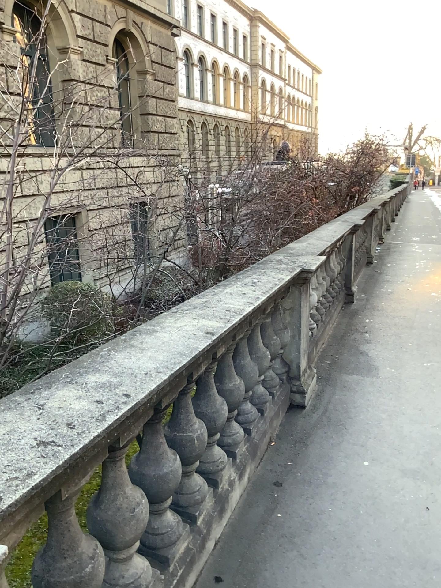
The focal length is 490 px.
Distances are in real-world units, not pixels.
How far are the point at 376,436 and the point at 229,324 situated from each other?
1.70m

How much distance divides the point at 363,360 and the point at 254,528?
2.42 m

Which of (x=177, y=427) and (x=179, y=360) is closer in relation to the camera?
(x=179, y=360)

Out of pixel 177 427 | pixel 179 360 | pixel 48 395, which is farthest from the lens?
pixel 177 427

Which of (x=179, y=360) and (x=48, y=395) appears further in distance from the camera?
(x=179, y=360)

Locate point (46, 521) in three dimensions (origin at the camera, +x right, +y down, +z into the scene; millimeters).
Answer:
(-448, 604, 1254)

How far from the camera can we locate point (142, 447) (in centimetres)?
168

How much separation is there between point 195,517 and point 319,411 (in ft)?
5.27

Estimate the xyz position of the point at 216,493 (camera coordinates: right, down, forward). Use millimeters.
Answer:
(-17, 960, 2262)

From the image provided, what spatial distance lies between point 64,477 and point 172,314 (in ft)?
3.32

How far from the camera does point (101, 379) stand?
1.37m

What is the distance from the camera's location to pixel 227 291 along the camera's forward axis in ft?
8.07

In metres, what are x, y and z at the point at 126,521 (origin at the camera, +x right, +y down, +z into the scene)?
(-0.30, 0.75, 1.57)

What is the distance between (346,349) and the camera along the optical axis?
183 inches

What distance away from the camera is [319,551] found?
7.08 feet

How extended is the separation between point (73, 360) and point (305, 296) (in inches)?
89.2

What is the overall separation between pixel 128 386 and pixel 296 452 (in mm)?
1879

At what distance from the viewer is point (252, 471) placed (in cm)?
270

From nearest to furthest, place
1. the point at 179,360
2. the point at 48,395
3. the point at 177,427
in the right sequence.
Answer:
the point at 48,395, the point at 179,360, the point at 177,427

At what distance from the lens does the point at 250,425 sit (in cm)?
281

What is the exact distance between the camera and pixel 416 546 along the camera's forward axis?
219 cm

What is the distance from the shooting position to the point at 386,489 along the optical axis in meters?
2.59
